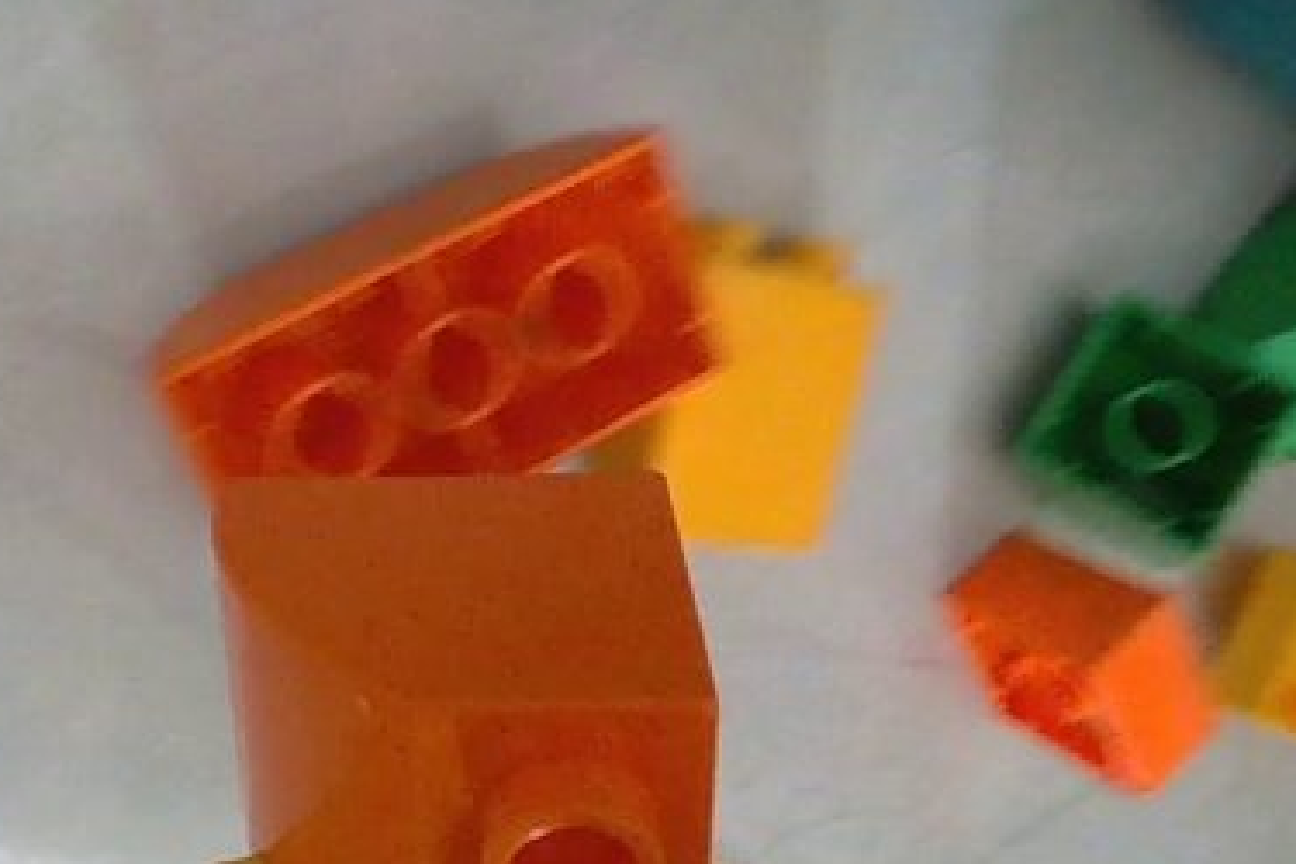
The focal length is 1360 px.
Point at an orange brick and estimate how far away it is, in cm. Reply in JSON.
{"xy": [1090, 661], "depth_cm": 20.0}
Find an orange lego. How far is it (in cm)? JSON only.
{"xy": [475, 689], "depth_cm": 7.8}
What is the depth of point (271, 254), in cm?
16.2
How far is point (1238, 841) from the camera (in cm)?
28.5
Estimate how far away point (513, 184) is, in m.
0.154
